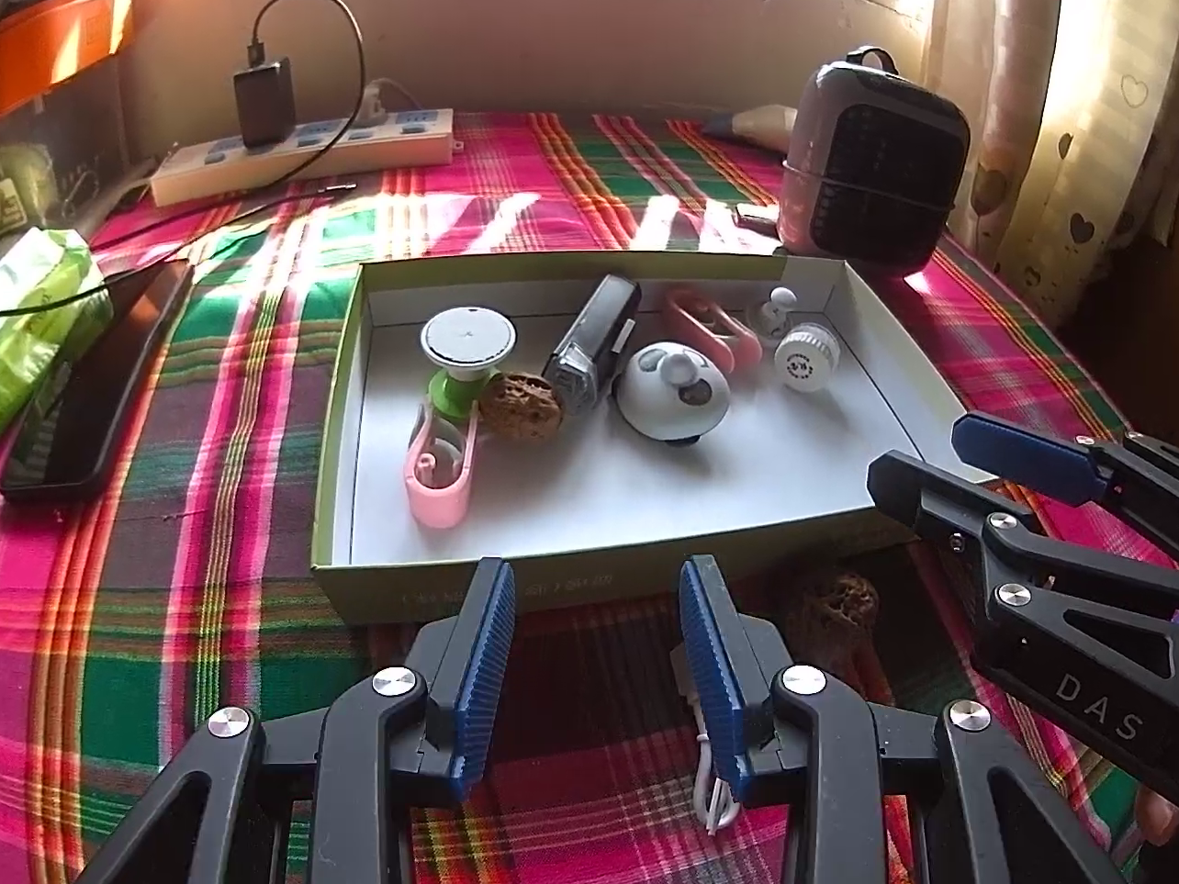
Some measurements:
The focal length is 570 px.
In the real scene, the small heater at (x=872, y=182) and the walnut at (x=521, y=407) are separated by 24.9 centimetres, point to point.
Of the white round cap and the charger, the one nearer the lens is the white round cap.
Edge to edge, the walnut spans 2.9 centimetres.
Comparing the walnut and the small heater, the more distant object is the small heater.
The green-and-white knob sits 19.2 centimetres from the camera.
